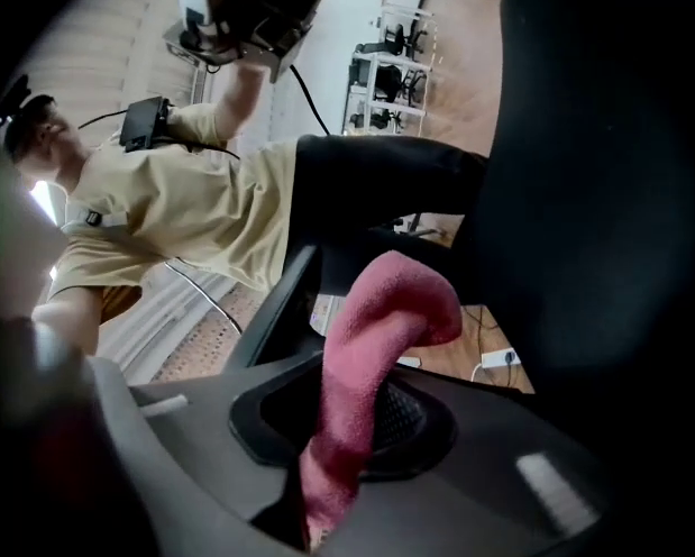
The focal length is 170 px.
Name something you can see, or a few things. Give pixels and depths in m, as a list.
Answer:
- pink cloth (375, 347): 0.080 m

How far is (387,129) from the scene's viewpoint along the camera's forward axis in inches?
121.95

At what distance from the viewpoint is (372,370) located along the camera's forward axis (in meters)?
0.077

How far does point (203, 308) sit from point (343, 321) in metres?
2.661

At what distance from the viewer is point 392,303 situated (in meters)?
0.089

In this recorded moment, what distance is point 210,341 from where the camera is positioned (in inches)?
60.94

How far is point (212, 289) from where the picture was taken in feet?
7.070

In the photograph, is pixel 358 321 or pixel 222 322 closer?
pixel 358 321

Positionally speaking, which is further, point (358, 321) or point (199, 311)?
point (199, 311)

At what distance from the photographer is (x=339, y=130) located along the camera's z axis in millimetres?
3475

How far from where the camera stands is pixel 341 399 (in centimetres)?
7.9

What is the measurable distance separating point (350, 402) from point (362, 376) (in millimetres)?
16

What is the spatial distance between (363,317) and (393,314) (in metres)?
0.017

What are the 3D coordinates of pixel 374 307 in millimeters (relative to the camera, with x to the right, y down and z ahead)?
(14, 15, 87)

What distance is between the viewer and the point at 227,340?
161.4 centimetres

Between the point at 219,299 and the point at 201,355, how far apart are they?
40.61 inches

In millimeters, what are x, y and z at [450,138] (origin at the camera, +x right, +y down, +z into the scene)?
(805, -1074, 949)
